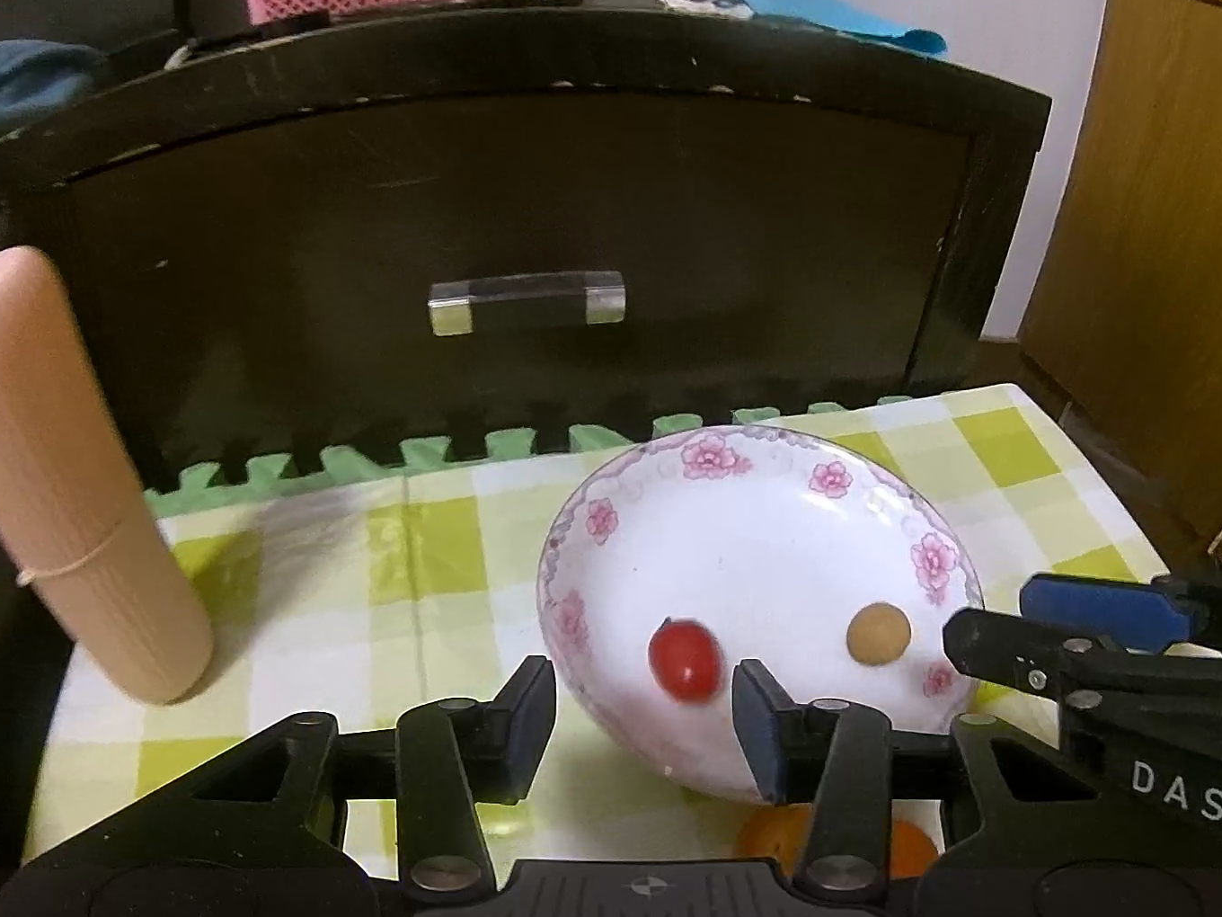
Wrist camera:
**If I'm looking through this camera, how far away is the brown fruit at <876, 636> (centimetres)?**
Roughly 25.9 centimetres from the viewpoint.

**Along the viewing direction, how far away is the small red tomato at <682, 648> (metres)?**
0.245 metres from the camera.

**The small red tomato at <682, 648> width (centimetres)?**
Probably around 2.7 centimetres.

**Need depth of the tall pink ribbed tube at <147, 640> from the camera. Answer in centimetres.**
It's roughly 20.5 centimetres from the lens.

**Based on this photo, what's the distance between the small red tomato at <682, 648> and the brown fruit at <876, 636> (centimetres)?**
It's about 8.1 centimetres.

